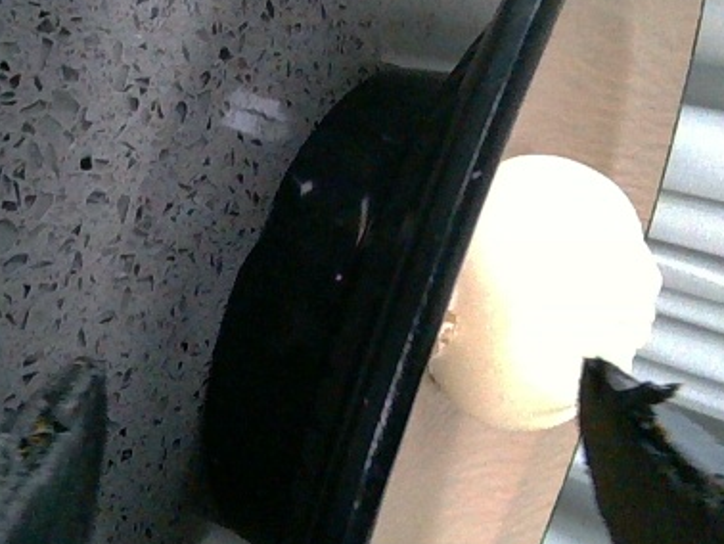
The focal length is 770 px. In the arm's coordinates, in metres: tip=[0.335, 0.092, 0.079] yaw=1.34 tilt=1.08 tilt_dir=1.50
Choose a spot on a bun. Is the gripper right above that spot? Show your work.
Bun: pixel (544, 297)
Spot straight below the gripper: (145, 325)
Gap right in the image ~ 0.054 m
Gap up in the image ~ -0.008 m, after correcting for the viewing angle (in raw pixels, the point is above the landing spot)
Image right, in the arm's axes = (cos(yaw), sin(yaw)) = (cos(1.34), sin(1.34)) = (0.229, 0.973)
Image up, in the arm's axes = (-sin(yaw), cos(yaw)) = (-0.973, 0.229)
Move = gap right * image right + gap up * image up = 0.054 * (0.229, 0.973) + (-0.008) * (-0.973, 0.229) = (0.020, 0.051) m
Target = tip + move = (0.335, 0.092) + (0.020, 0.051) = (0.355, 0.143) m
Distance to move = sqrt(0.020**2 + 0.051**2) = 0.055 m
Lined up (within 0.02 m)? 0.055 >= 0.02, so no
